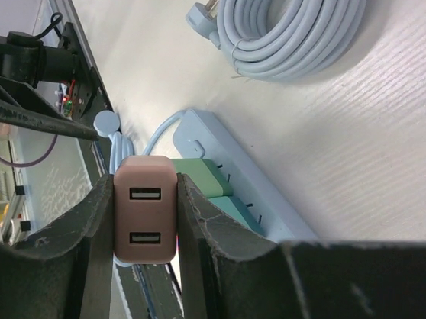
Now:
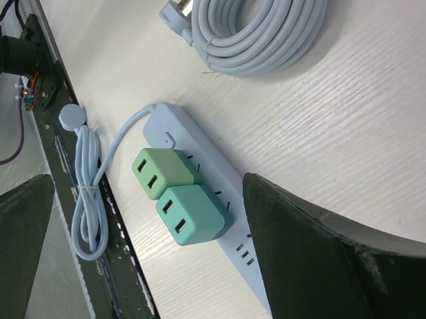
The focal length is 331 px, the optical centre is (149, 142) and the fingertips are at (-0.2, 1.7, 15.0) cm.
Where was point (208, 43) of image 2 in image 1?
[235, 47]
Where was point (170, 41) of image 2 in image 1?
[198, 45]
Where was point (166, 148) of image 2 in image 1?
[194, 157]
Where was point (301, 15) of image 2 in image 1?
[336, 12]
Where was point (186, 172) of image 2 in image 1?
[215, 183]
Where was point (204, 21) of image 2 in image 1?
[231, 24]
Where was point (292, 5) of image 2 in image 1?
[324, 2]
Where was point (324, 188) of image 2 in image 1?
[368, 202]
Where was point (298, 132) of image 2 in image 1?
[337, 140]
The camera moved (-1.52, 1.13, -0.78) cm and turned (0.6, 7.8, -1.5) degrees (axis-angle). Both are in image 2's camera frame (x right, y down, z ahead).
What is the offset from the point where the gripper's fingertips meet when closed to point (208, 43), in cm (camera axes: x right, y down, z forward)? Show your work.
Match in image 1: (235, 47)
Lens distortion: small
Corrected for the turn = (235, 47) rotated by (-0.6, -7.8, 1.5) degrees = (190, 55)
Parallax in x = 190 - 208 = -18 px
Pixels from centre = 190 - 149 = 41 px
Depth = (focal length * move right - pixels from centre * move ahead) / parallax = (331 * (-1.52) - 41 * (-0.78)) / (-18) = (-503.12 - (-31.98)) / (-18) = -471.14 / (-18) = 26.2 cm
Right of the camera = (x - centre x) * depth / focal length = (208 - 149) * 26.2 / 331 = 4.7 cm
Down from the camera = (y - centre y) * depth / focal length = (43 - 142) * 26.2 / 331 = -7.8 cm
From the fingertips = (right, down, depth) - fingertips = (4.7, -7.8, 26.2) - (-0.2, 1.7, 15.0) = (4.9, -9.5, 11.2) cm
Is that point where the fingertips would close? no
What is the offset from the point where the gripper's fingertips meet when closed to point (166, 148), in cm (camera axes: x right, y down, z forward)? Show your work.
Match in image 1: (194, 157)
Lens distortion: small
Corrected for the turn = (194, 157) rotated by (-0.6, -7.8, 1.5) degrees = (148, 161)
Parallax in x = 148 - 166 = -18 px
Pixels from centre = 148 - 149 = -1 px
Depth = (focal length * move right - pixels from centre * move ahead) / parallax = (331 * (-1.52) - (-1) * (-0.78)) / (-18) = (-503.12 - 0.78) / (-18) = -503.9 / (-18) = 28.0 cm
Right of the camera = (x - centre x) * depth / focal length = (166 - 149) * 28.0 / 331 = 1.4 cm
Down from the camera = (y - centre y) * depth / focal length = (148 - 142) * 28.0 / 331 = 0.5 cm
From the fingertips = (right, down, depth) - fingertips = (1.4, 0.5, 28.0) - (-0.2, 1.7, 15.0) = (1.6, -1.2, 13.0) cm
Is that point where the fingertips would close? no
